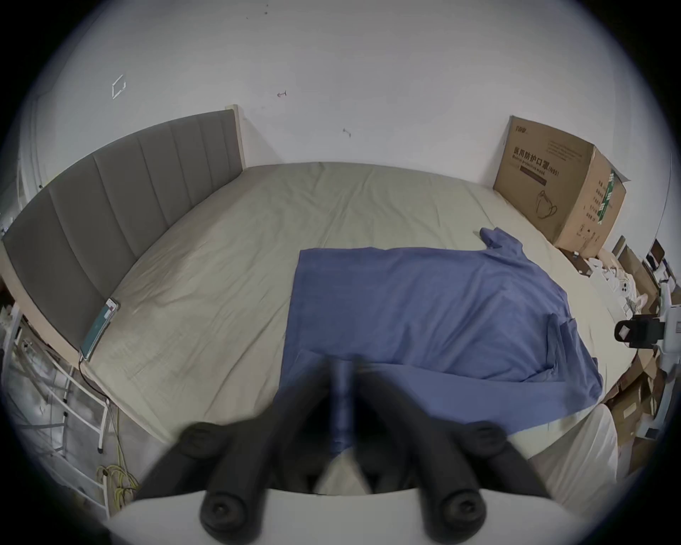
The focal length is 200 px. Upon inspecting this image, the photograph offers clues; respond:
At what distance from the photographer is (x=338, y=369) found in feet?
0.303

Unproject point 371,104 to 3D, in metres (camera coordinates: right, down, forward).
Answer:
(0.149, -0.826, 0.752)

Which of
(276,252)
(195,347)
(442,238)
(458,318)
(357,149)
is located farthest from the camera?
(357,149)

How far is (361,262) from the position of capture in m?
0.381

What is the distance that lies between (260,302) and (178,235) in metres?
0.414

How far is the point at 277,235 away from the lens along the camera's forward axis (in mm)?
449

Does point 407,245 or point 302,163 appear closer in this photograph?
point 407,245

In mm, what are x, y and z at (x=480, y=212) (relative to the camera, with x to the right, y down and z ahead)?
(525, -231, 620)

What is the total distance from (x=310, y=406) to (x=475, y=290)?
14.79 inches

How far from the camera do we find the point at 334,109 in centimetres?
78.4

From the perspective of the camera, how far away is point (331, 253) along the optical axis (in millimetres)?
400

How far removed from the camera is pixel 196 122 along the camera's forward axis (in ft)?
1.638

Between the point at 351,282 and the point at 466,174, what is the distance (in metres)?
1.107

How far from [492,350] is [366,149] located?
3.375 ft

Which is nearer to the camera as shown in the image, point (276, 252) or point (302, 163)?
point (276, 252)

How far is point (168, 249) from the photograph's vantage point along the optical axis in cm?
41.7

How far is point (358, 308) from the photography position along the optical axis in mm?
306

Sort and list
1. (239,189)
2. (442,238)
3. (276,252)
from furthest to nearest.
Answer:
(239,189) → (442,238) → (276,252)

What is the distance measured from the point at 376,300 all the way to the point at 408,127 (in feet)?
3.196

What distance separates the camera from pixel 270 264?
0.377 metres

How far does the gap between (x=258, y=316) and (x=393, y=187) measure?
0.655 meters

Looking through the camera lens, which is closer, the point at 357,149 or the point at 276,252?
the point at 276,252

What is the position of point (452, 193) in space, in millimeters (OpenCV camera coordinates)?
(466, -334, 723)
